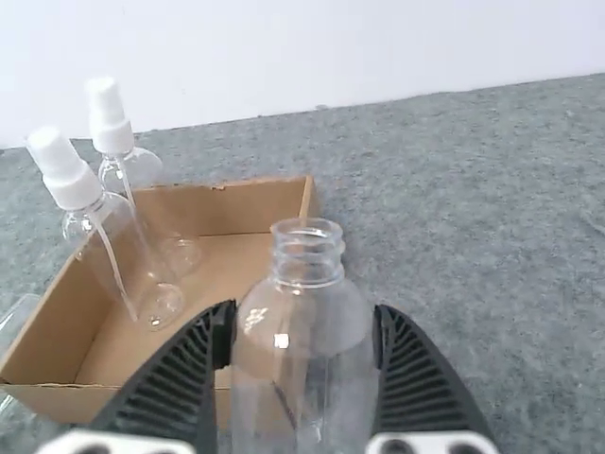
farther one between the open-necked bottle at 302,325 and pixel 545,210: pixel 545,210
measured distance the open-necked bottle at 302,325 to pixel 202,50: 0.40 m
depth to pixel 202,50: 0.44 m
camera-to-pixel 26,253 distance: 0.37 m
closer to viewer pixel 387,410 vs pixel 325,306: pixel 387,410
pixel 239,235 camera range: 0.34 m
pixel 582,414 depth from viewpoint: 0.21 m
